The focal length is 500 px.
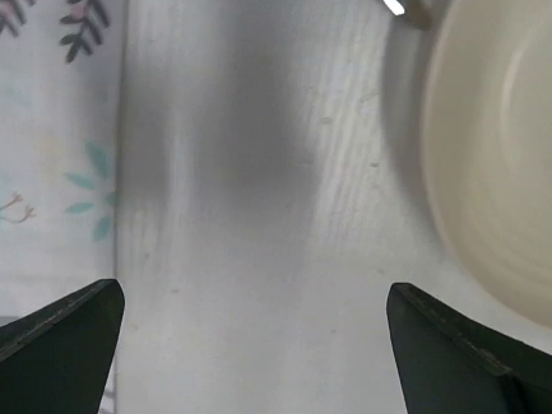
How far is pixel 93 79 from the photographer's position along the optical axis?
0.17 metres

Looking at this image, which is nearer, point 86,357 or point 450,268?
point 86,357

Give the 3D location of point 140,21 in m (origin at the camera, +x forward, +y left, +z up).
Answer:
(0.168, 0.045, 0.062)

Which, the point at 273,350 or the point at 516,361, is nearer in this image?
the point at 516,361

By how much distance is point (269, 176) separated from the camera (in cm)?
19.3

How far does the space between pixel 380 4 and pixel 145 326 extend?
0.511 ft

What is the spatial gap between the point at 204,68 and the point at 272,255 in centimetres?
7.8

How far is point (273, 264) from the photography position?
0.679 ft

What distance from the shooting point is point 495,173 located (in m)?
0.20

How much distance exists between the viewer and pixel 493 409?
0.08 metres

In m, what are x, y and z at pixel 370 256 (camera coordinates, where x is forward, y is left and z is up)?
(0.211, -0.040, -0.021)

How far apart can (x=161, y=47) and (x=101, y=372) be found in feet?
0.35

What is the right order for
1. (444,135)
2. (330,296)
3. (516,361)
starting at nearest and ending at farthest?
(516,361) → (444,135) → (330,296)

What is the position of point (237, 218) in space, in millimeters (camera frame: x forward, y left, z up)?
(198, 15, -5)

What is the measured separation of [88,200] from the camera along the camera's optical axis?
0.19 meters

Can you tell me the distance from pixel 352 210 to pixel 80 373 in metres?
0.12

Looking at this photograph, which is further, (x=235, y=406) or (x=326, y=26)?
(x=235, y=406)

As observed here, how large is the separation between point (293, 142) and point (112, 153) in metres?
0.07

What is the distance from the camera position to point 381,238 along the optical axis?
8.21 inches

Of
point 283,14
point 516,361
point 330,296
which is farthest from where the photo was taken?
point 330,296

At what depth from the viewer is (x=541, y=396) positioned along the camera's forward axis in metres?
0.07

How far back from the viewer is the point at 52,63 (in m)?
0.17

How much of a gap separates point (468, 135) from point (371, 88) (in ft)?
0.14
